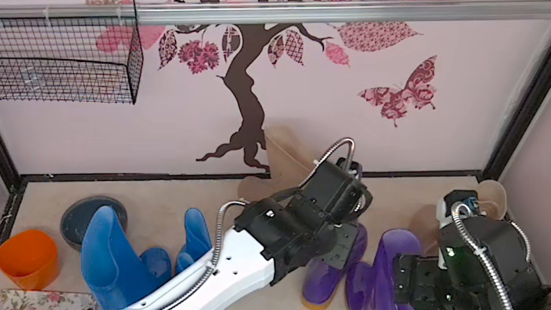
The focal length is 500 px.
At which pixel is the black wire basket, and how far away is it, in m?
(69, 62), 0.815 m
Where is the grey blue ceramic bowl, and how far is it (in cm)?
(72, 219), 107.7 cm
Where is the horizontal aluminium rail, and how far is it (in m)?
(0, 14), 0.925 m
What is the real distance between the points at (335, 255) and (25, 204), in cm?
79.7
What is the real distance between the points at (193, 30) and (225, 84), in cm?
14.4
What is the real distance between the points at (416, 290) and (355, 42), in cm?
61.8
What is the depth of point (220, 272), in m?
0.52
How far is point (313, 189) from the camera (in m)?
0.60
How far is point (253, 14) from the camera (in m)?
0.96
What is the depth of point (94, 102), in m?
0.90
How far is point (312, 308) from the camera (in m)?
0.98
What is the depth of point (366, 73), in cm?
107.9
